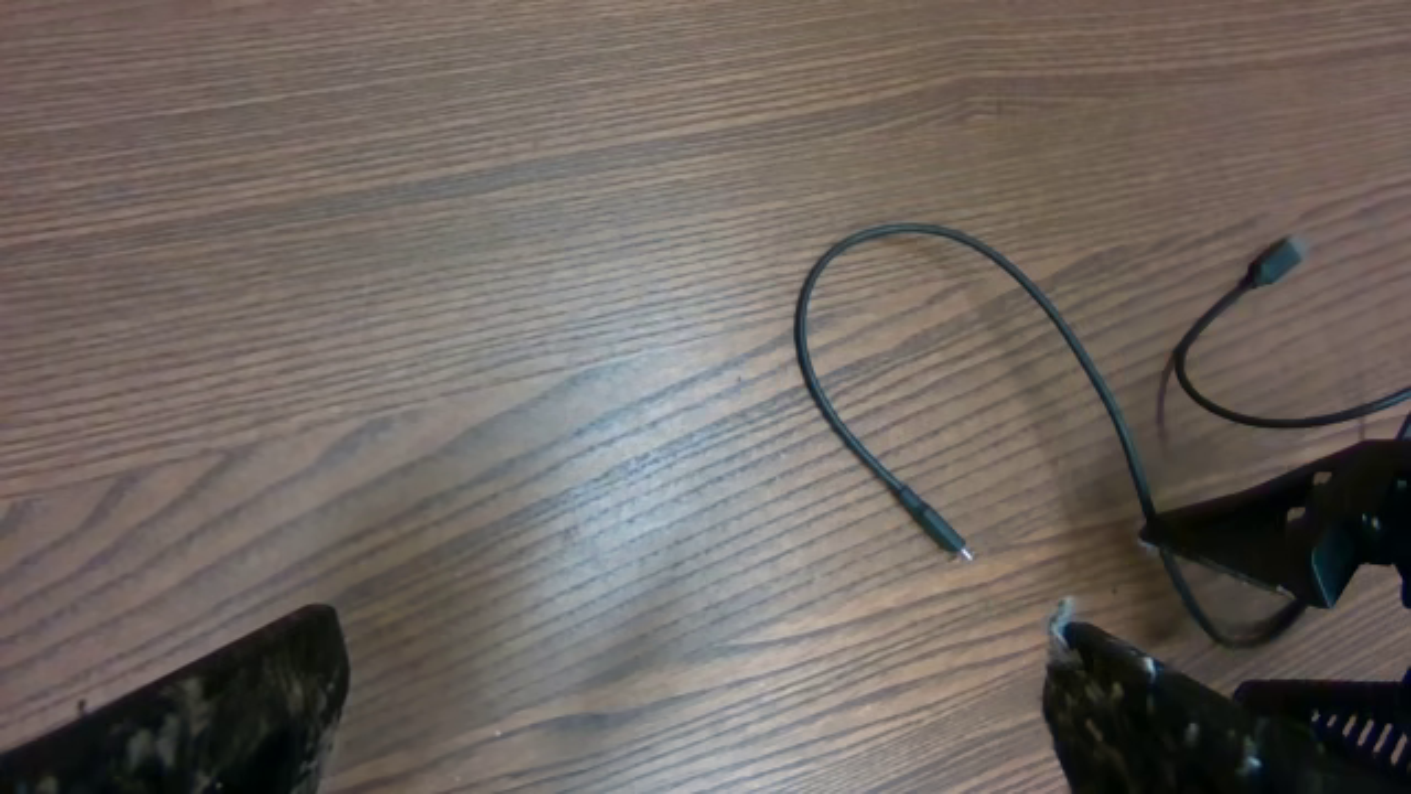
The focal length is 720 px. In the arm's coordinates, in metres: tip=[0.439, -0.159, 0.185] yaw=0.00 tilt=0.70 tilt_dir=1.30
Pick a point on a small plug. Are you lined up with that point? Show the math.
Small plug: at (938, 528)
Where the gripper would land if lowered straight down: (593, 586)
Gap right in the picture ≈ 0.146 m
Gap up in the picture ≈ 0.025 m
Picture right, in the arm's axes = (cos(yaw), sin(yaw)) = (cos(0.00), sin(0.00)) = (1.000, 0.000)
Picture up, in the arm's axes = (-sin(yaw), cos(yaw)) = (0.000, 1.000)
Move = gap right × picture right + gap up × picture up = 0.146 × (1.000, 0.000) + 0.025 × (0.000, 1.000) = (0.146, 0.025) m
Target = tip + move = (0.439, -0.159) + (0.146, 0.025) = (0.585, -0.134) m
Distance to move = √(0.146² + 0.025²) = 0.148 m
Lined up (within 0.02 m)? 0.148 ≥ 0.02, so no
